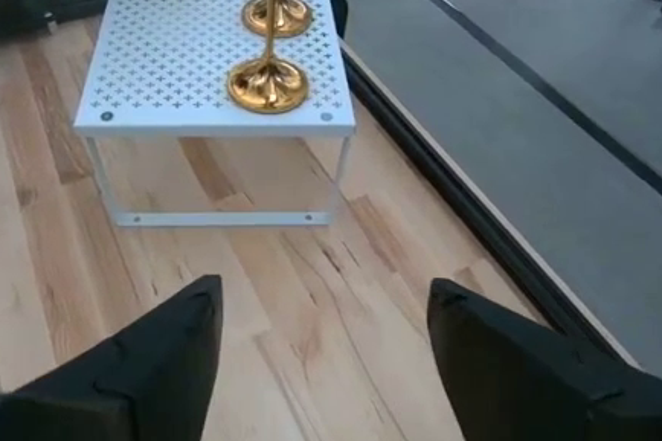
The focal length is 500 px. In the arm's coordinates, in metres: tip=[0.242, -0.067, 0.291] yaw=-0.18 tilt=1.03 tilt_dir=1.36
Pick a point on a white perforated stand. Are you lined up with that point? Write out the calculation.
White perforated stand: at (176, 37)
Going straight down, the gripper lands: below the image
Gap right in the image ≈ -0.097 m
Gap up in the image ≈ 0.349 m
Image right, in the arm's axes = (cos(yaw), sin(yaw)) = (cos(-0.18), sin(-0.18)) = (0.984, -0.179)
Image up, in the arm's axes = (-sin(yaw), cos(yaw)) = (0.179, 0.984)
Move = gap right * image right + gap up * image up = -0.097 * (0.984, -0.179) + 0.349 * (0.179, 0.984) = (-0.033, 0.361) m
New position = tip + move = (0.242, -0.067) + (-0.033, 0.361) = (0.209, 0.294) m
Distance to move = sqrt((-0.033)^2 + 0.361^2) = 0.363 m
Lined up (within 0.02 m)? 0.363 >= 0.02, so no
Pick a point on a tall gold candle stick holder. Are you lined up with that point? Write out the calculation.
Tall gold candle stick holder: at (267, 81)
Going straight down, the gripper lands: below the image
Gap right in the image ≈ -0.013 m
Gap up in the image ≈ 0.275 m
Image right, in the arm's axes = (cos(yaw), sin(yaw)) = (cos(-0.18), sin(-0.18)) = (0.984, -0.179)
Image up, in the arm's axes = (-sin(yaw), cos(yaw)) = (0.179, 0.984)
Move = gap right * image right + gap up * image up = -0.013 * (0.984, -0.179) + 0.275 * (0.179, 0.984) = (0.036, 0.273) m
New position = tip + move = (0.242, -0.067) + (0.036, 0.273) = (0.278, 0.206) m
Distance to move = sqrt(0.036^2 + 0.273^2) = 0.275 m
Lined up (within 0.02 m)? 0.275 >= 0.02, so no
